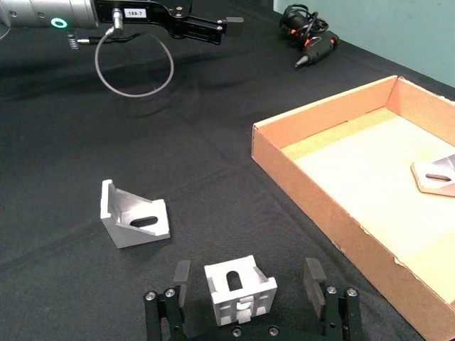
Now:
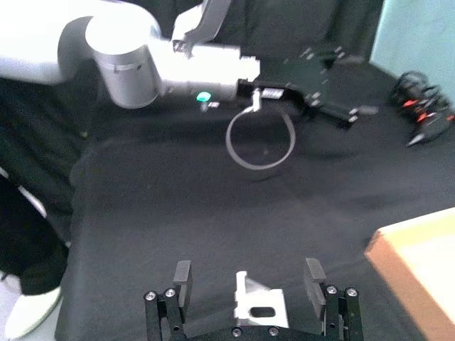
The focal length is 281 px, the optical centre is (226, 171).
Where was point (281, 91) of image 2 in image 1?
[143, 9]
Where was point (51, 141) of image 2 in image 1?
out of view
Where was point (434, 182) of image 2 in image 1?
[317, 94]
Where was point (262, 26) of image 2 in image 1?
out of view
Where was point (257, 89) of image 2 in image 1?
[116, 9]
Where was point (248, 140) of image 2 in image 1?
[138, 82]
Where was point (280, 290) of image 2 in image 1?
[161, 200]
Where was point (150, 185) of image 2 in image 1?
[24, 136]
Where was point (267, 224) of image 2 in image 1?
[154, 150]
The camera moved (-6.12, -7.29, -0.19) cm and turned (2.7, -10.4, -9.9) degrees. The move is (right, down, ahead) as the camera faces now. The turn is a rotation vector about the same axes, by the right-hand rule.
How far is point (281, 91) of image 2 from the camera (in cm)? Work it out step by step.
In image 1: (143, 9)
Lens distortion: small
Without the rotation = (143, 9) rotated by (-2.7, 10.4, 9.9) degrees = (223, 23)
Shift in y = 23 - 91 = -68 px
Pixels from centre = 23 - 171 = -148 px
Depth = (focal length · move down - pixels from centre · move ahead) / shift = (281 · (-7.29) - (-148) · (-0.19)) / (-68) = (-2048.49 - 28.12) / (-68) = -2076.61 / (-68) = 30.5 cm
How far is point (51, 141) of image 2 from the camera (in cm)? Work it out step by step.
In image 1: out of view, so can't triangulate
Depth ≈ 82.2 cm
